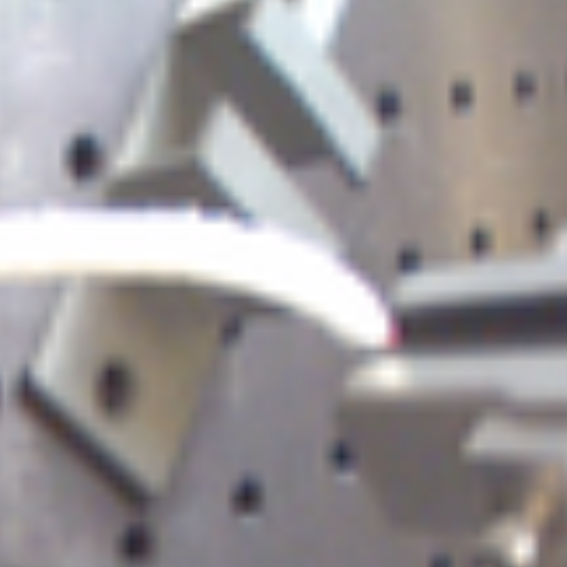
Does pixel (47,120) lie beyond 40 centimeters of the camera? No
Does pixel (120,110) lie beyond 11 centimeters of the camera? Yes
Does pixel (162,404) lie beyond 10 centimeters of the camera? Yes
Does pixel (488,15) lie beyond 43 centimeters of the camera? No
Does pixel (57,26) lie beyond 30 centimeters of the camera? No
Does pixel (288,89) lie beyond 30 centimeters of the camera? No
